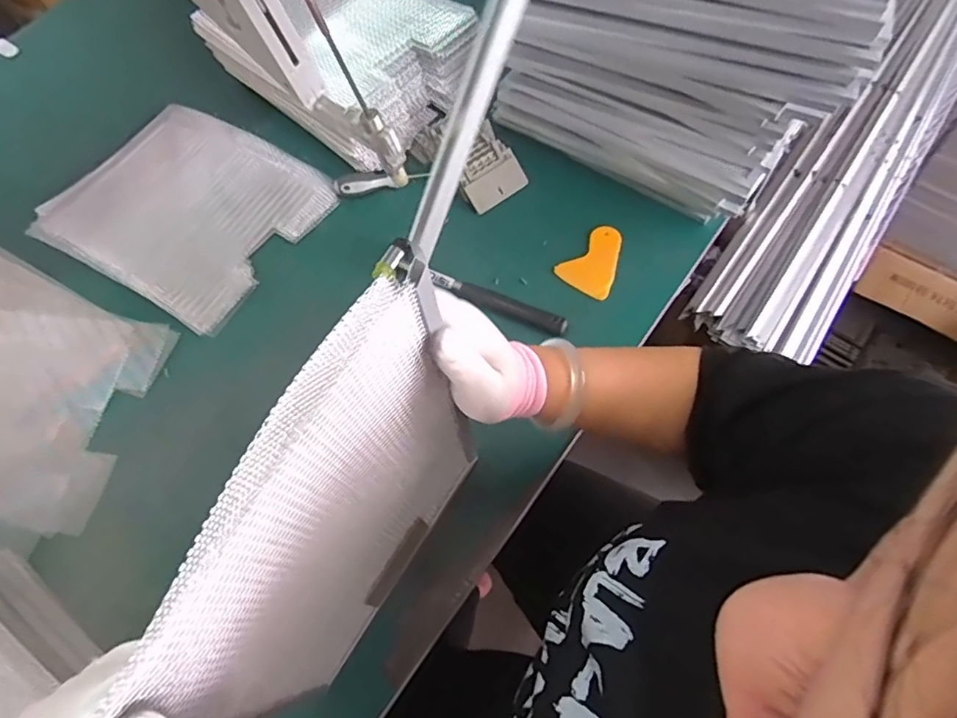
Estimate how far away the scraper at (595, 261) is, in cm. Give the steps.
Edges: (617, 229), (577, 290)
Real span ≈ 9.1 cm
Span in the image = sqrt((617 - 577)^2 + (290 - 229)^2) = 73 px
Focal length ≈ 550 px
Depth = focal length * real span / span in the image = 550 * 9.1 / 73 = 68.6 cm
